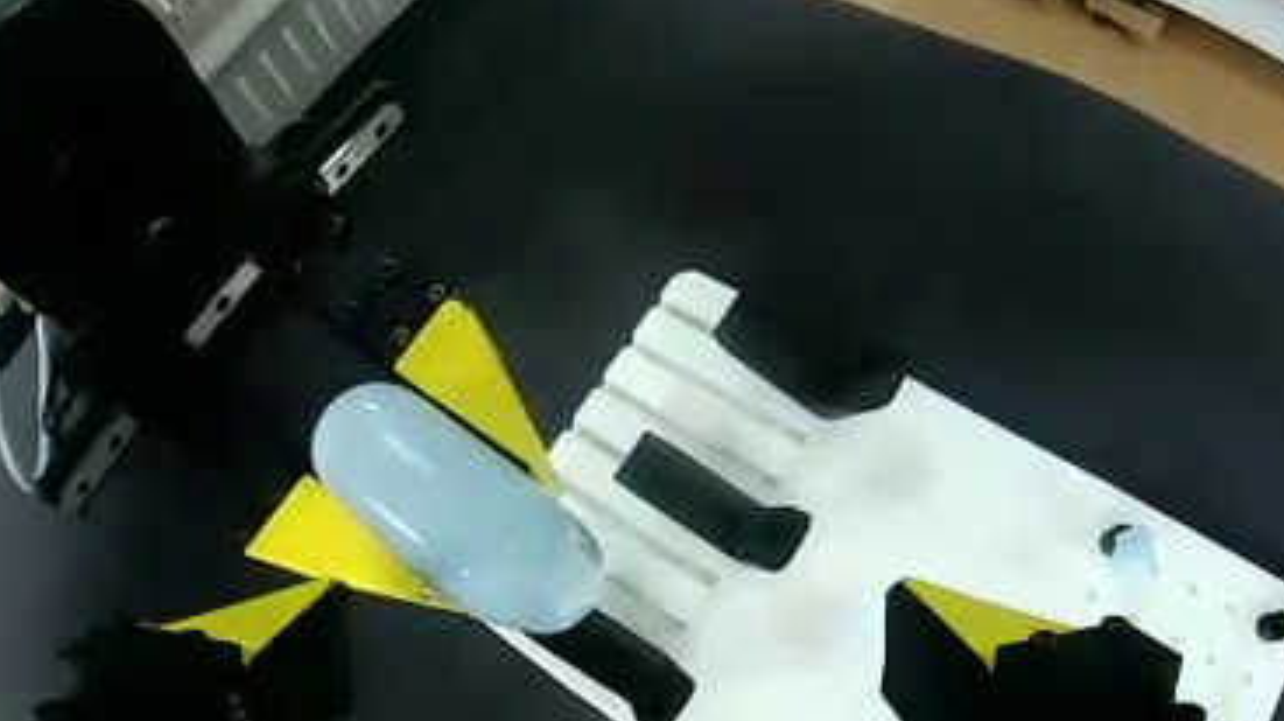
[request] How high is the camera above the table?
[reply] 258 millimetres.
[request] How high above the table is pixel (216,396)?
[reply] 141 millimetres.
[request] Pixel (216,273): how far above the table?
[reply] 151 millimetres.
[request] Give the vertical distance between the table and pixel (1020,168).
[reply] 0 millimetres.
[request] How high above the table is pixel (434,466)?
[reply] 162 millimetres.
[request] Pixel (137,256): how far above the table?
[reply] 166 millimetres.
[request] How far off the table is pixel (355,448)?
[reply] 165 millimetres.
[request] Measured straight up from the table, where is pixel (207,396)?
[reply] 142 millimetres.
